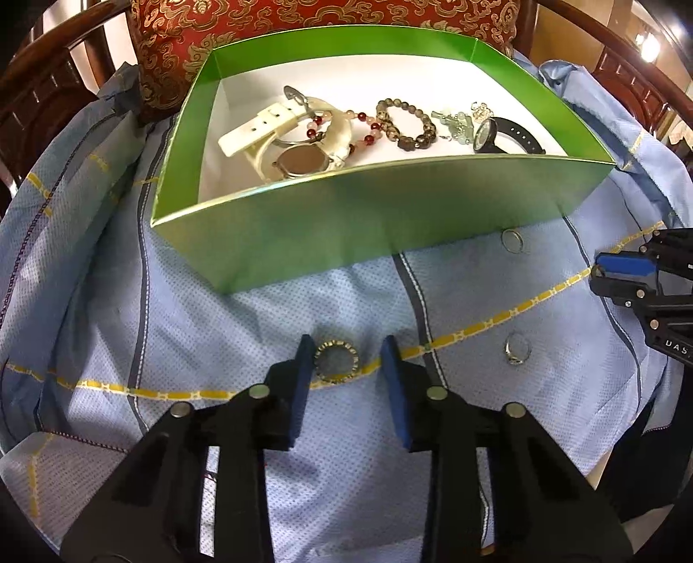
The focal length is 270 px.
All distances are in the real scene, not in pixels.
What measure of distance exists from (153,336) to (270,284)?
79 millimetres

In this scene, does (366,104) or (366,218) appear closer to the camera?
(366,218)

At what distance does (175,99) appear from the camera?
18.8 centimetres

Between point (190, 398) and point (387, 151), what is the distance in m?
0.201

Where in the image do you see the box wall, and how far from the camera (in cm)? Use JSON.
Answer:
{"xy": [498, 198], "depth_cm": 11.5}

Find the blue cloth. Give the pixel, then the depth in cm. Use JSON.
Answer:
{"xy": [216, 338], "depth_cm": 12.3}

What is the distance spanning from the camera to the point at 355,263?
144 millimetres

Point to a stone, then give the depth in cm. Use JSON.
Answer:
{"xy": [406, 143], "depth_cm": 17.5}

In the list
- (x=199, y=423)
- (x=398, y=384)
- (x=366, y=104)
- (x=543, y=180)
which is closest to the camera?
(x=199, y=423)

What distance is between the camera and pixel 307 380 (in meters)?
0.097

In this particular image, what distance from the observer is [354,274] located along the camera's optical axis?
0.141 m

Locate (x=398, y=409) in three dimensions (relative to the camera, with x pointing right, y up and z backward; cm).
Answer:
(1.7, -4.4, -7.9)

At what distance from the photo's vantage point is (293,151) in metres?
0.157

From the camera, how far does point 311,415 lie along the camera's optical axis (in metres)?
0.110

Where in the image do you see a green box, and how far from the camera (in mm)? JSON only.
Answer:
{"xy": [390, 225], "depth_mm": 115}

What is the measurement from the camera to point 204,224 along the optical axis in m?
0.079

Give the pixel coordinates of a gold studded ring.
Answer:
(337, 361)

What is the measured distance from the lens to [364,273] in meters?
0.142

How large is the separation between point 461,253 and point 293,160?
4.63 inches

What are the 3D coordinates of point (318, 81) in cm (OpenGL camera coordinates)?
(-2.7, 18.8, -20.6)

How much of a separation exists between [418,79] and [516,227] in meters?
0.189

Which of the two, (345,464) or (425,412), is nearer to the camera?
(425,412)
